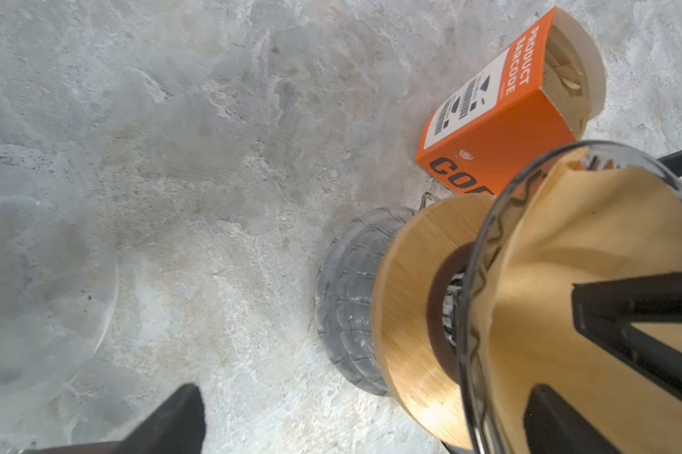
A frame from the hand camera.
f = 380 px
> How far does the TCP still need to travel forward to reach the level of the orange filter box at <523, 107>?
12.9 centimetres forward.
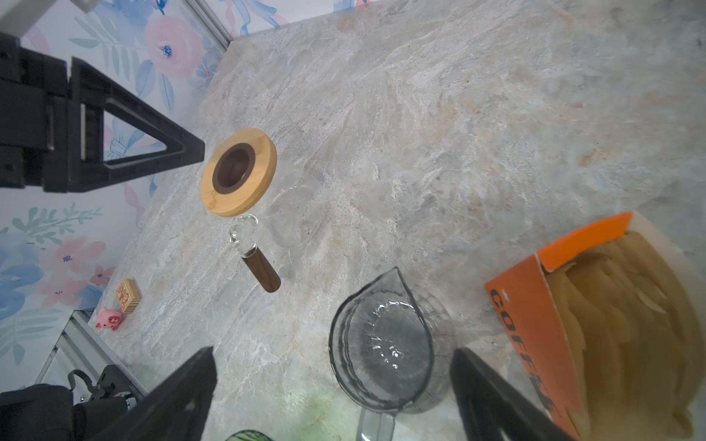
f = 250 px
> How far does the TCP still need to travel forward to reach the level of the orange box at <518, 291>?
6.8 centimetres forward.
